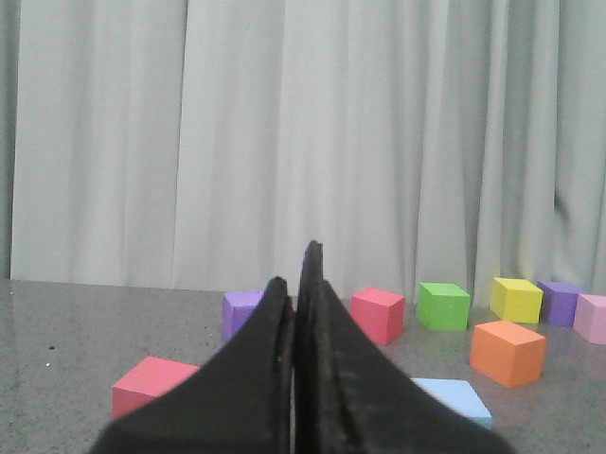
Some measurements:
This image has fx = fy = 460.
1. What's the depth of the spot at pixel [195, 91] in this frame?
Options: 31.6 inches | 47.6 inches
31.6 inches
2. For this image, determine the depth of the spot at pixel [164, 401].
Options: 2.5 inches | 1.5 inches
2.5 inches
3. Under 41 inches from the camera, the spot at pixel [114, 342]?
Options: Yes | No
Yes
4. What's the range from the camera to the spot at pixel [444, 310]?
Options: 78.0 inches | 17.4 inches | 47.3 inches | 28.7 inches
28.7 inches
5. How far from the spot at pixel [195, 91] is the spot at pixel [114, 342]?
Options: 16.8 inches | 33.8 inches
16.8 inches
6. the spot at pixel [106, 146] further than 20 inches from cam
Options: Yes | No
Yes
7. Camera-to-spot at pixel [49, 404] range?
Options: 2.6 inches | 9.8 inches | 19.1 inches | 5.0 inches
19.1 inches
